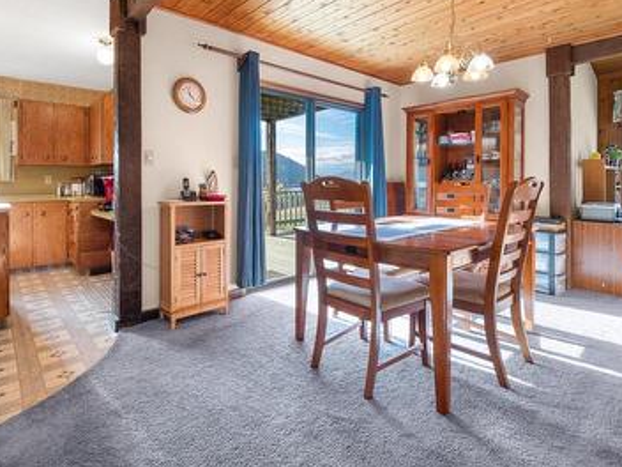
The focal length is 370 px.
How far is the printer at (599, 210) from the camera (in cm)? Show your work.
Opposite edges: (579, 211), (620, 212)
Real size ≈ 40.0 cm
Apparent size = √((620 − 579)² + (212 − 211)²) = 41 px
Distance from the camera = focal length × real size ÷ apparent size = 370 × 40.0 ÷ 41 = 361.0 cm
